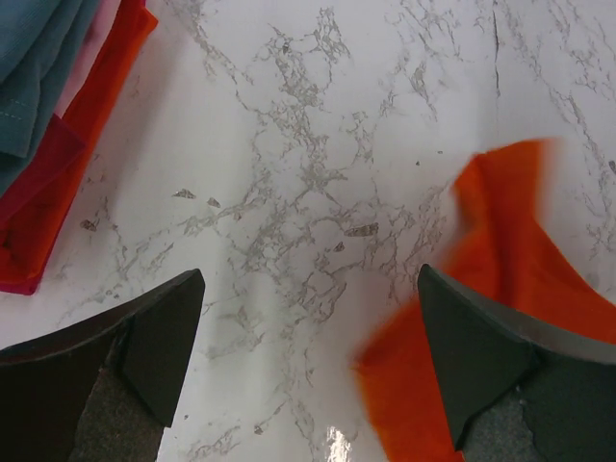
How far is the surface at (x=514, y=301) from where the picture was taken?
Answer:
Maybe 27.3 cm.
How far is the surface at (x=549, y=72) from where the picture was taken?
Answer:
Maybe 33.4 cm.
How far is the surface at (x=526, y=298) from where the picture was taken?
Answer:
Maybe 27.5 cm.
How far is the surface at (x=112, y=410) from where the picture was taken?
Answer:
Maybe 8.3 cm.
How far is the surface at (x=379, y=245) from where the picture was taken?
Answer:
Maybe 27.2 cm.
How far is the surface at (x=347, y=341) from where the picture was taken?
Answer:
Maybe 25.4 cm.
